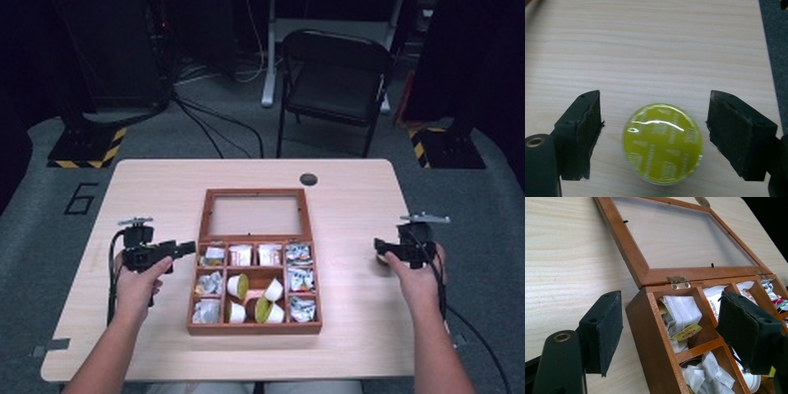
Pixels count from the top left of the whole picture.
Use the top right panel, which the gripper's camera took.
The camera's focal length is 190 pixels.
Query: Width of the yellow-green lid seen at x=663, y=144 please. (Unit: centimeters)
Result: 5.3 centimeters
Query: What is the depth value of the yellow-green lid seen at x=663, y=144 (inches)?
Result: 5.0 inches
